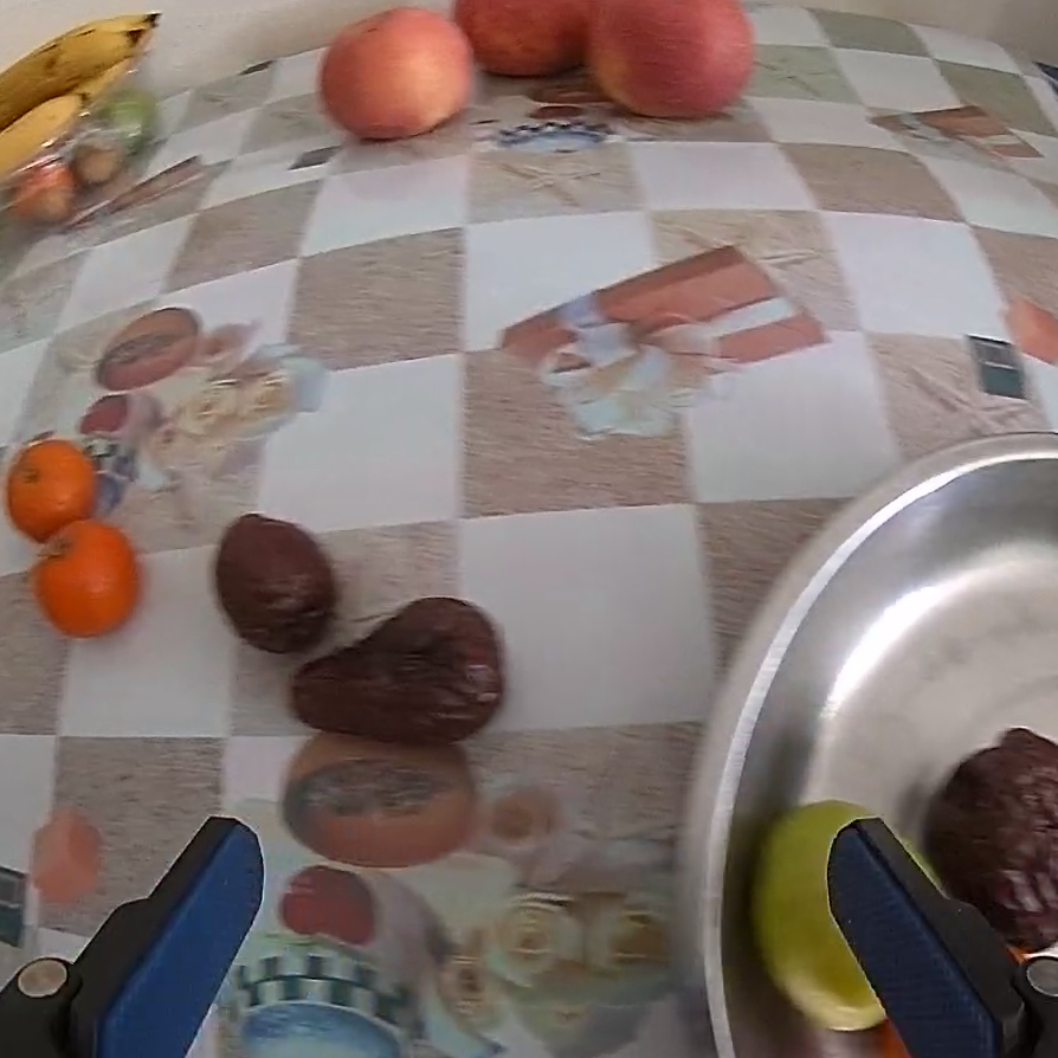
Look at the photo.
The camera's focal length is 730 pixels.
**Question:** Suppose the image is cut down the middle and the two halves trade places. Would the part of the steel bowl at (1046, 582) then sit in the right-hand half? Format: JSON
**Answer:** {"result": "no"}

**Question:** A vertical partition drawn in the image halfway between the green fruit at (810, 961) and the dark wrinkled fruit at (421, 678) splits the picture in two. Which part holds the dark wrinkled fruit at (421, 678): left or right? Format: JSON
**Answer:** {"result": "left"}

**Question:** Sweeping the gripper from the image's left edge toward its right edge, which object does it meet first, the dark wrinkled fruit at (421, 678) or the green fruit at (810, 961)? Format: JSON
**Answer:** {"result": "the dark wrinkled fruit"}

